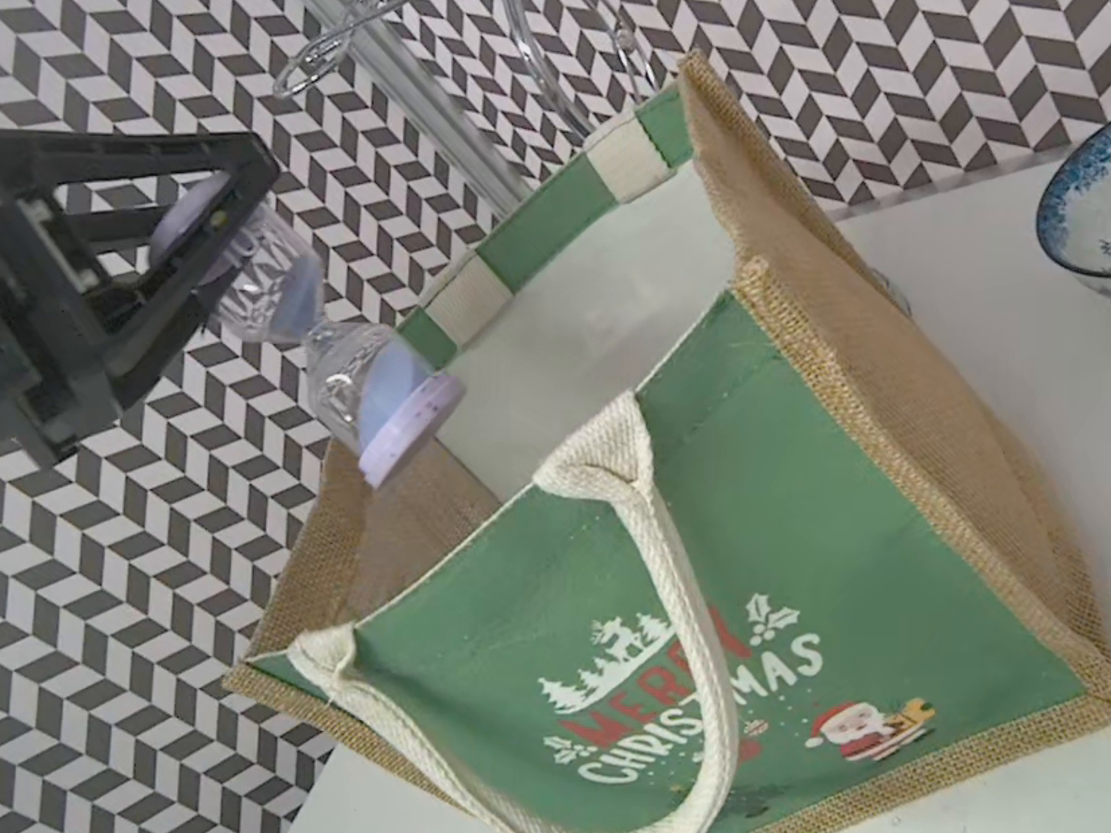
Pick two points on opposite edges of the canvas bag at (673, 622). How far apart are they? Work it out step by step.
Actual span ≈ 30.3 cm
Endpoints: (418, 311), (841, 826)
Apparent span = √((841 - 418)² + (826 - 311)²) = 666 px
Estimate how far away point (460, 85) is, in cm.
83.0
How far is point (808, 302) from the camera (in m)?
0.262
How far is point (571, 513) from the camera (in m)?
0.269
